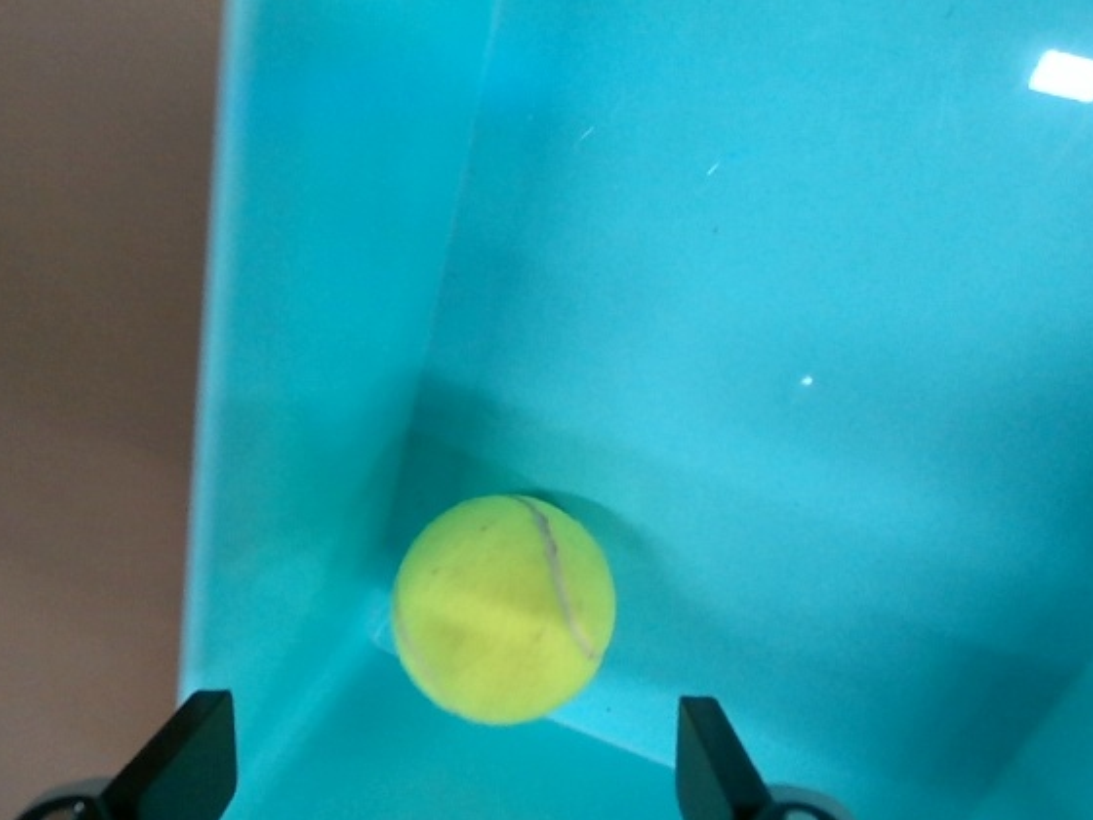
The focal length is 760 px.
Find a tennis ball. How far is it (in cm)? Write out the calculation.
Position in the image: (502, 606)
Opposite edges: (503, 494), (503, 725)
Apparent span = 725 - 494 = 231 px
Real span: about 6.6 cm
Depth = focal length * real span / apparent span = 760 * 6.6 / 231 = 21.7 cm
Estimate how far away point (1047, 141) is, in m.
0.170
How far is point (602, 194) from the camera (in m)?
0.199
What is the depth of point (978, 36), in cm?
16.6
